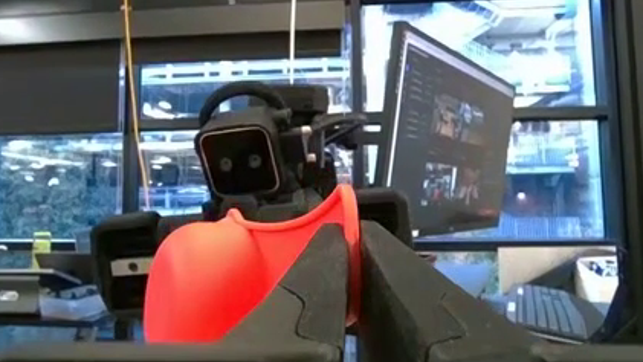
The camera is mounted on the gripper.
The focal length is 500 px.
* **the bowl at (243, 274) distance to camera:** 14.5 centimeters
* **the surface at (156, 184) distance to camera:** 339.2 centimeters
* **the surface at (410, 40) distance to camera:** 83.7 centimeters
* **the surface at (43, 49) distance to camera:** 339.1 centimeters
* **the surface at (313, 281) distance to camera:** 7.7 centimeters
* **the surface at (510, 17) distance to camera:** 320.4 centimeters
